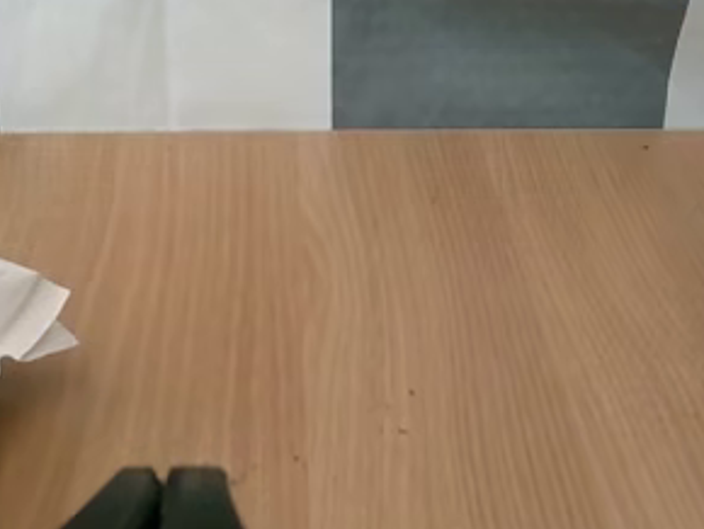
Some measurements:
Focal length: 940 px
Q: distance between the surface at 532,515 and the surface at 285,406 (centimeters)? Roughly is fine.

8 cm.

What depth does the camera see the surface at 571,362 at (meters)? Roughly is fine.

0.32 m.

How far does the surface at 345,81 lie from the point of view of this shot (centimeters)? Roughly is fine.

44 cm.

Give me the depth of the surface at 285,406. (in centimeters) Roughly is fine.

29 cm.

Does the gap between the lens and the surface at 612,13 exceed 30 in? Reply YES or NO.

NO.

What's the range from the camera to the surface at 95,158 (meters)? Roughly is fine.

0.41 m.

